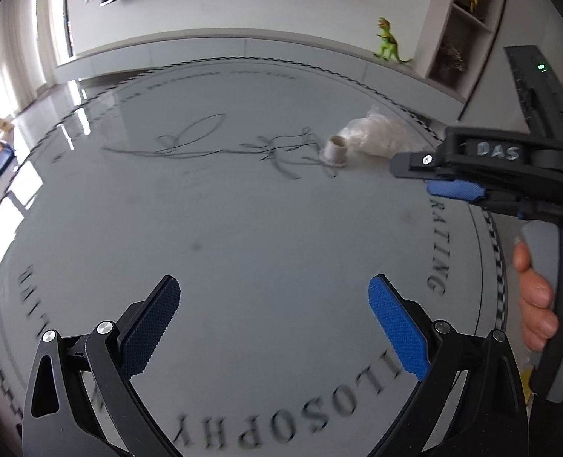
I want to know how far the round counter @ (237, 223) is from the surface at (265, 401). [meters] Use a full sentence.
The actual distance between the round counter @ (237, 223) and the surface at (265, 401) is close to 0.140 m.
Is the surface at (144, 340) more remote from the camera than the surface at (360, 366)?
No
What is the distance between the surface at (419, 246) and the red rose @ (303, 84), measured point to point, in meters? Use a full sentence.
No red rose in view, so I can't say.
